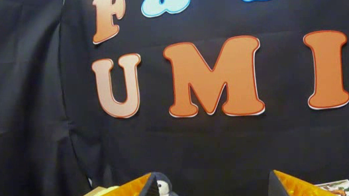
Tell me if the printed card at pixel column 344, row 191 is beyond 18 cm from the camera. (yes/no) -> yes
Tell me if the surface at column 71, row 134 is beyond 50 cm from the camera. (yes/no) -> yes
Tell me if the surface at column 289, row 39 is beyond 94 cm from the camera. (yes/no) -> no
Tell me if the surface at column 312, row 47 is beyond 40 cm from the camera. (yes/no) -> yes
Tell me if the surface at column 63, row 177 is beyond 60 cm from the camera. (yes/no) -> yes
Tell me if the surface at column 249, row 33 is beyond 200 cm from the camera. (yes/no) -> no
